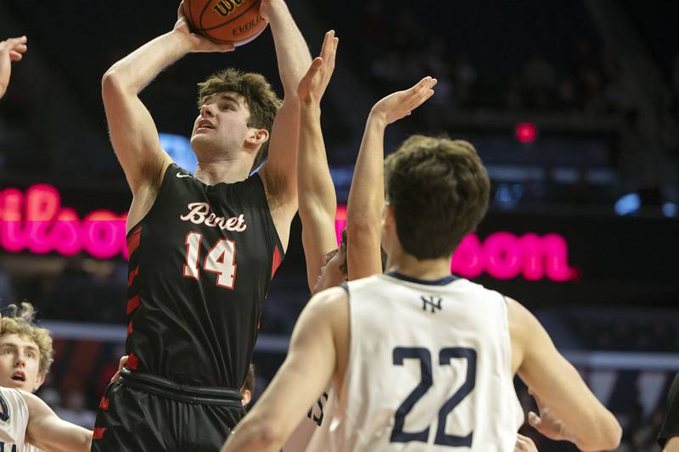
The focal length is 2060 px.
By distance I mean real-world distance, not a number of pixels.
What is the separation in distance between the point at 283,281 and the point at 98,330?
3.73 m

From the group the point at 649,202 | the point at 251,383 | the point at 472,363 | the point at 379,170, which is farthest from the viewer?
the point at 649,202

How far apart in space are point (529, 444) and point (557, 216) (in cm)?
1881

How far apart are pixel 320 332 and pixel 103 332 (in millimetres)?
22547

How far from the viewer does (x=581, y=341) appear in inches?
1133

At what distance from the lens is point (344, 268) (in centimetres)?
673

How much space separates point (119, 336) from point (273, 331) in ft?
7.81

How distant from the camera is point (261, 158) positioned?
27.6 feet

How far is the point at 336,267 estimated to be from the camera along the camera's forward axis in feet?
22.4

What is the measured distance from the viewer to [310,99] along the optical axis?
22.9 feet

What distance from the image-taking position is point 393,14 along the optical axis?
119 ft

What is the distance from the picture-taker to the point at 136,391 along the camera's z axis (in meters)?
6.77

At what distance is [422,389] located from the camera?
483cm

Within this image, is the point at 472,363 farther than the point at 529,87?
No

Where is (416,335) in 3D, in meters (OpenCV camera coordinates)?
(0.18, 0.26, 4.88)

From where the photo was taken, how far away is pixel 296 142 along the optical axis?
301 inches

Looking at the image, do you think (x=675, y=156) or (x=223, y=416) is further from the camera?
(x=675, y=156)

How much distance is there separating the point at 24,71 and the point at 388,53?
231 inches

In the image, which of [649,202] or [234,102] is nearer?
[234,102]

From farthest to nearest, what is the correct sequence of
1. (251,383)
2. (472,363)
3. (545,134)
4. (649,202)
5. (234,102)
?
1. (545,134)
2. (649,202)
3. (251,383)
4. (234,102)
5. (472,363)

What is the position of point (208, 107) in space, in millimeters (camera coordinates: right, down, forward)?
(-490, -444, 7687)

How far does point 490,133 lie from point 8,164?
23.9ft

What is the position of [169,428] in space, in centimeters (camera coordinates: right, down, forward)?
(-55, 65, 664)
